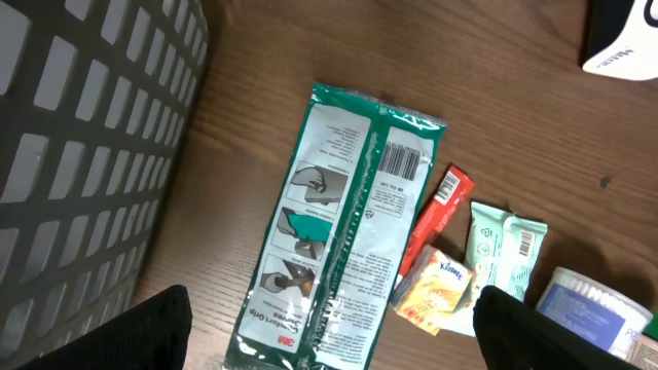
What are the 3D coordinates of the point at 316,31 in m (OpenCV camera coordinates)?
(-0.016, -0.158, 0.343)

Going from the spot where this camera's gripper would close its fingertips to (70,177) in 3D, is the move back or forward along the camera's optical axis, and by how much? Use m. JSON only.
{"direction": "forward", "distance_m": 0.051}

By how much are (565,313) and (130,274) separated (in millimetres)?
385

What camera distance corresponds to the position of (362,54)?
346 millimetres

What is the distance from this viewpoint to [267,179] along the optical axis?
337 millimetres

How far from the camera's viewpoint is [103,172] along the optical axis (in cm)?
17.3

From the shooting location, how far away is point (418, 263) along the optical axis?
0.33 m

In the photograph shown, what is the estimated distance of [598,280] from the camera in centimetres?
36.6

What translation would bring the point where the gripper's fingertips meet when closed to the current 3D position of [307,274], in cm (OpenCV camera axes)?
(-2.2, 5.2, 22.4)

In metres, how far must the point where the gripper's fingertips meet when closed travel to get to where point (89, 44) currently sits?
0.14

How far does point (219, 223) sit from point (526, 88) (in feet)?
1.17

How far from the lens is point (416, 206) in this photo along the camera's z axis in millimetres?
329

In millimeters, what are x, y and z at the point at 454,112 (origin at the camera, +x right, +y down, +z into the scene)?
(131, -77, 354)

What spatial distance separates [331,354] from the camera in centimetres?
32.1

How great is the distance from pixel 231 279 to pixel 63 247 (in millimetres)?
189

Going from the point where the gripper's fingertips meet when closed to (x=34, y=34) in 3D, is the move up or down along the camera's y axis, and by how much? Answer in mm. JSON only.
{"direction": "up", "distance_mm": 82}

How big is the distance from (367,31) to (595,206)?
1.033ft

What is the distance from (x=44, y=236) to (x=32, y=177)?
3.3 centimetres

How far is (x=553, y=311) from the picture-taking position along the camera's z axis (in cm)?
31.5

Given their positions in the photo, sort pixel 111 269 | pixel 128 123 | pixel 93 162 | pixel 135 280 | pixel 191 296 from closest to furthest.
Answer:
pixel 93 162 → pixel 128 123 → pixel 111 269 → pixel 135 280 → pixel 191 296

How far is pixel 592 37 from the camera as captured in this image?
13.82 inches

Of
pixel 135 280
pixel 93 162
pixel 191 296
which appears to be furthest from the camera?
pixel 191 296

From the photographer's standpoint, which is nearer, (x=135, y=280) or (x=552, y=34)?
(x=135, y=280)

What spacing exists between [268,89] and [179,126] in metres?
0.10

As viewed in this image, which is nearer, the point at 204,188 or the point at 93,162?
the point at 93,162

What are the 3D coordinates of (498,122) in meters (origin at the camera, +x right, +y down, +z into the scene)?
(0.179, -0.067, 0.358)

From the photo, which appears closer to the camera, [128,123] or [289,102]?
[128,123]
